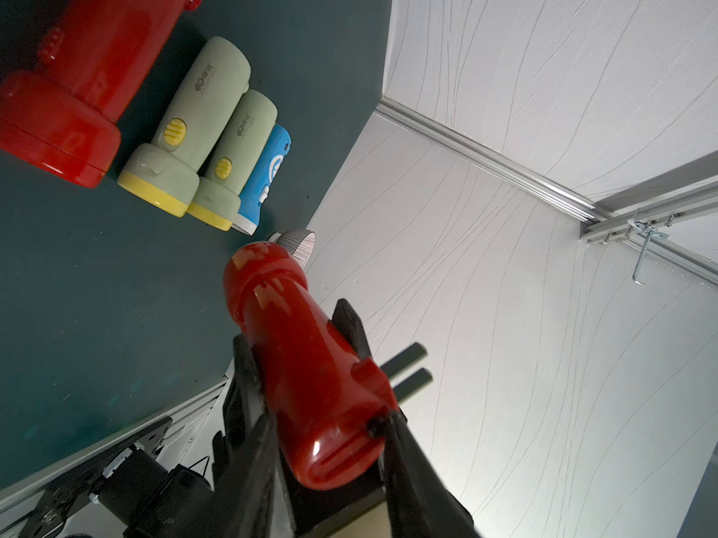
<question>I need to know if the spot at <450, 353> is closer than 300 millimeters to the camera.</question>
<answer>Nope</answer>
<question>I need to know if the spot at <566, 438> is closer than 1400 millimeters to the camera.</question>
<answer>Yep</answer>
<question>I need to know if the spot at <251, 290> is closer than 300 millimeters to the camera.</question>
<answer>Yep</answer>
